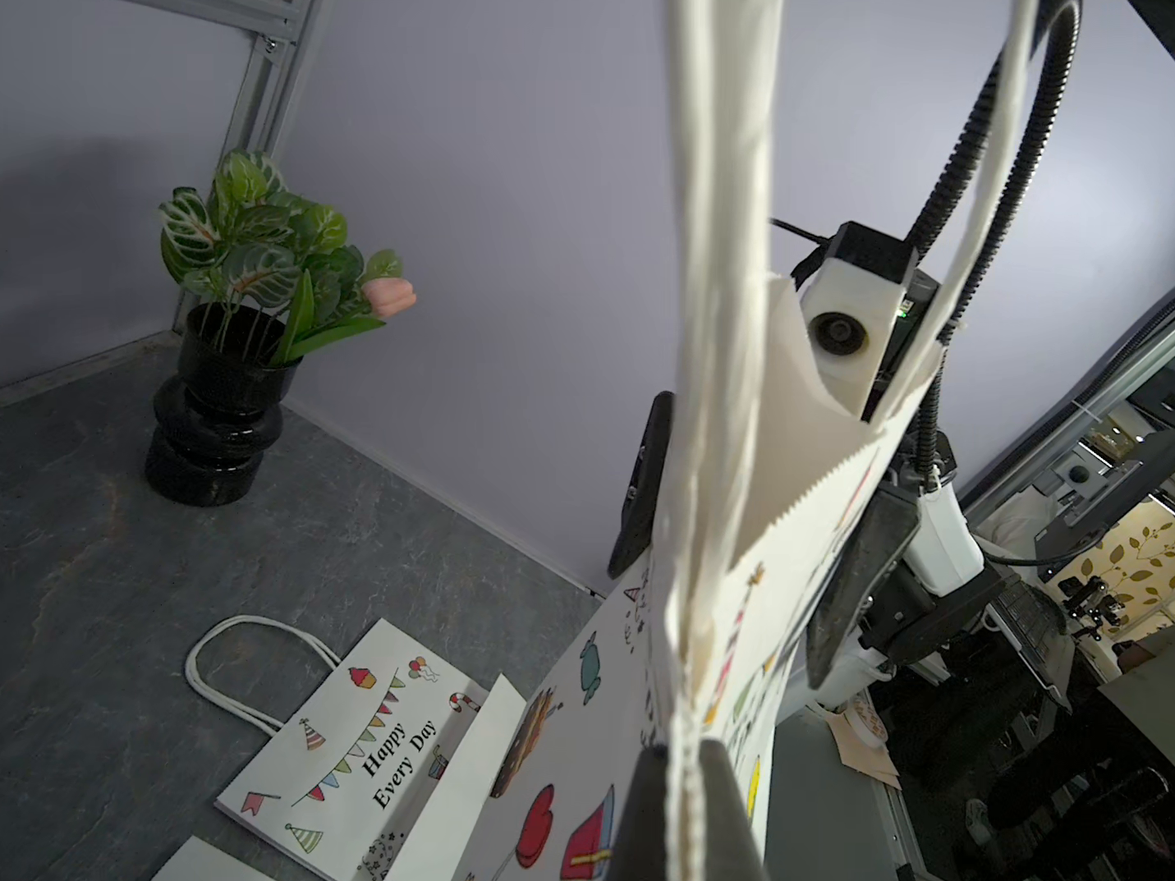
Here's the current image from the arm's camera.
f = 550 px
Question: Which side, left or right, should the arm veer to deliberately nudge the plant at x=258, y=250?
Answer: left

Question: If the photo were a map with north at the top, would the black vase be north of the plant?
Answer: no

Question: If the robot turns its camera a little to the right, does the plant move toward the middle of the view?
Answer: no

